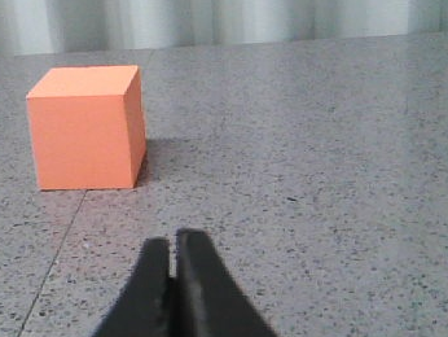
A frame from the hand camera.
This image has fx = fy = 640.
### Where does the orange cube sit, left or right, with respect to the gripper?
left

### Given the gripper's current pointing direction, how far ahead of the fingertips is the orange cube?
25.6 centimetres

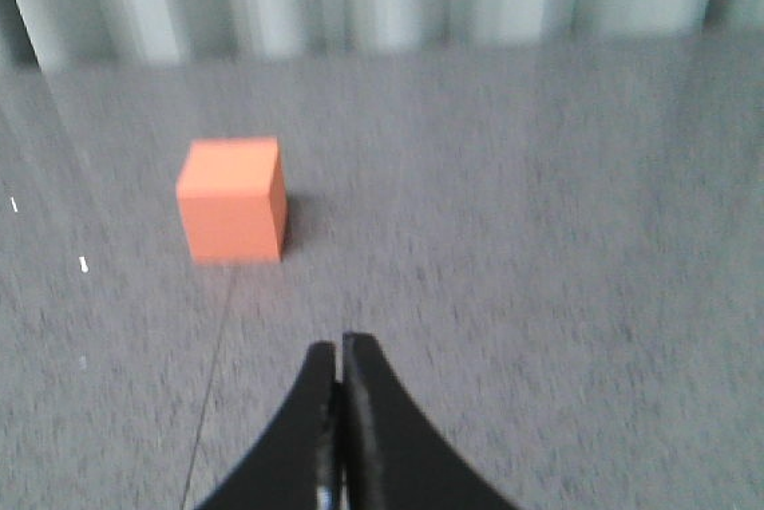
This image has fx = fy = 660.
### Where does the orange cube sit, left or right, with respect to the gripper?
left

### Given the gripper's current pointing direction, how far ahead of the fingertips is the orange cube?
30.0 centimetres

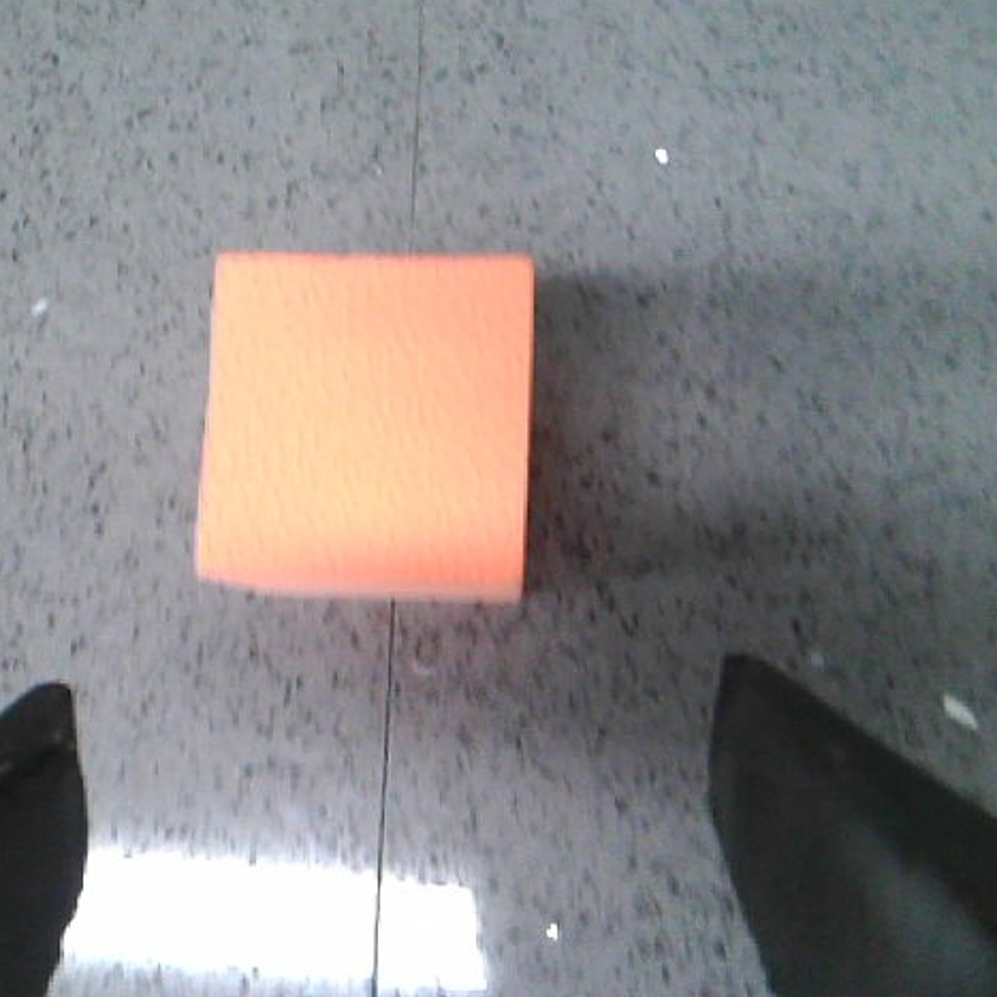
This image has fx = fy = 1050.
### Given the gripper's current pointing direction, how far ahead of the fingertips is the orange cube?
8.5 centimetres

